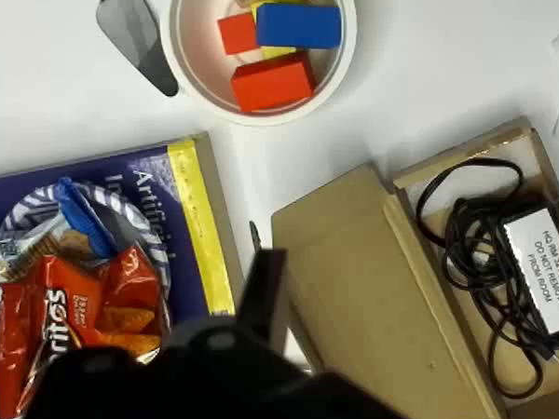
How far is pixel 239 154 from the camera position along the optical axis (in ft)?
2.056

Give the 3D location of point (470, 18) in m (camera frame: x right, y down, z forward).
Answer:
(0.161, -0.161, 0.561)

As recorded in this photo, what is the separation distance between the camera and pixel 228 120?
1.873 feet

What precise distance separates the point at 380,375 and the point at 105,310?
0.241 metres

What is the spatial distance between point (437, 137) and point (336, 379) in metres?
0.518

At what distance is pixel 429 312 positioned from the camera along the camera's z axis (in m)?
0.579

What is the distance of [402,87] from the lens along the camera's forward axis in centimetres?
58.6

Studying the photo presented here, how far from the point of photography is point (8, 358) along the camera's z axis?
549 millimetres

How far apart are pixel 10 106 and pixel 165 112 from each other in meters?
0.149

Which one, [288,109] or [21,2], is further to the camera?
[21,2]

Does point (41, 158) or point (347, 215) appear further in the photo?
point (41, 158)

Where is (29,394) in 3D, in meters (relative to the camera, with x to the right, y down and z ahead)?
(-0.195, 0.145, 0.560)

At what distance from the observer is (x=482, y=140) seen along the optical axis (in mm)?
563

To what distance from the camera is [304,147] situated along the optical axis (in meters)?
0.615

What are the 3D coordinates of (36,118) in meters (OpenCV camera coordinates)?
(-0.224, -0.085, 0.657)

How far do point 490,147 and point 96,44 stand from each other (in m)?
0.360

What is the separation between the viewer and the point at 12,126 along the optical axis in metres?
0.664

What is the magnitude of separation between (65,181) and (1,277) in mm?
89

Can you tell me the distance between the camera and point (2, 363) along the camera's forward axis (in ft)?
1.801

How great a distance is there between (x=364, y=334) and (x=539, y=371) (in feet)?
0.552

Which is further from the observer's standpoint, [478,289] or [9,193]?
[9,193]
